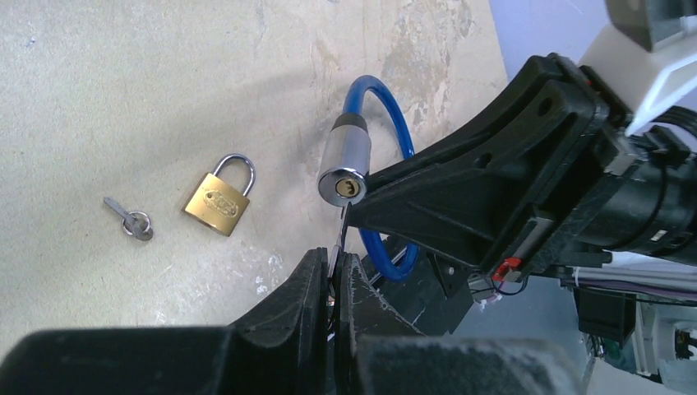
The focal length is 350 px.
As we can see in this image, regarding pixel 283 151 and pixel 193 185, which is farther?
pixel 283 151

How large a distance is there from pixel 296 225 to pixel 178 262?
0.10 meters

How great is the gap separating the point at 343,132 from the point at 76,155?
155 mm

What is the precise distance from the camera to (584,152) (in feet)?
0.46

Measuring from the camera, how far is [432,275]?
41.7 cm

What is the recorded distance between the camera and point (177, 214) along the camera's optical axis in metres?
0.23

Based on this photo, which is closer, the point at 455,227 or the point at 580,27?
the point at 455,227

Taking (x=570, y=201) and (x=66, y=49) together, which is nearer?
(x=570, y=201)

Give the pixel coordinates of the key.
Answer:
(344, 224)

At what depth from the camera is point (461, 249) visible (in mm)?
192

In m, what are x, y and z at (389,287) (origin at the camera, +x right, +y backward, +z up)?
(0.037, -0.370, -0.091)

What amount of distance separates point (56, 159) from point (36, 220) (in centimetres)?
3.4

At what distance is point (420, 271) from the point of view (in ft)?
1.32

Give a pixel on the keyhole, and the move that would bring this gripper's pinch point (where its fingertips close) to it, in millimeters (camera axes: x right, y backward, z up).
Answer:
[341, 187], offset (2, -18, 31)

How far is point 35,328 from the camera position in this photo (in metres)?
0.19

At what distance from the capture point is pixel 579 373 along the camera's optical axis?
0.76m

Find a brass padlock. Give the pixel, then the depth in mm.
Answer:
(218,201), 243 mm

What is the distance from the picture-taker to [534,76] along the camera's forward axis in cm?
15.5

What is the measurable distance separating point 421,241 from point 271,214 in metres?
0.14

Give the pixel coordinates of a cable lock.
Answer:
(344,160)

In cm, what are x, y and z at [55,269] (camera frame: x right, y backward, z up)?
(-16.4, -19.2, -3.8)
